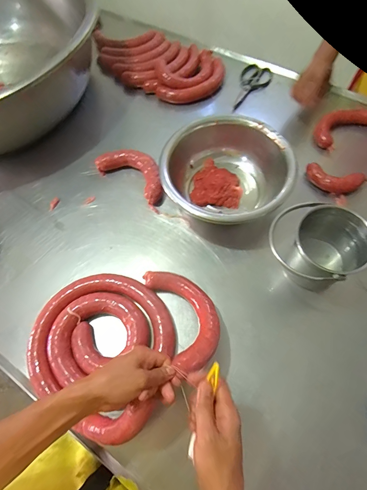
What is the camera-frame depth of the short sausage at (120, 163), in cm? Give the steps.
Opposite edges: (98, 156), (161, 201)
True size parallel to the image plane ≈ 19.8 cm
Apparent size = √((161 − 98)² + (201 − 156)²) = 77 px
Focal length ≈ 290 px
Distance = focal length × true size ÷ apparent size = 290 × 19.8 ÷ 77 = 74.6 cm
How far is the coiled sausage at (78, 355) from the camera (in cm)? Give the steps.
Opposite edges: (75, 430), (208, 297)
True size parallel to the image plane ≈ 34.0 cm
Apparent size = √((208 − 75)² + (430 − 297)²) = 188 px
Distance = focal length × true size ÷ apparent size = 290 × 34.0 ÷ 188 = 52.4 cm
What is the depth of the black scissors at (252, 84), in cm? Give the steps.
Opposite edges: (233, 107), (272, 76)
True size parallel to the image plane ≈ 15.4 cm
Apparent size = √((272 − 233)² + (107 − 76)²) = 50 px
Distance = focal length × true size ÷ apparent size = 290 × 15.4 ÷ 50 = 89.3 cm
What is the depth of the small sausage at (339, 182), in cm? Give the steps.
Opposite edges: (305, 168), (365, 181)
True size parallel to the image plane ≈ 14.9 cm
Apparent size = √((365 − 305)² + (181 − 168)²) = 61 px
Distance = focal length × true size ÷ apparent size = 290 × 14.9 ÷ 61 = 70.8 cm
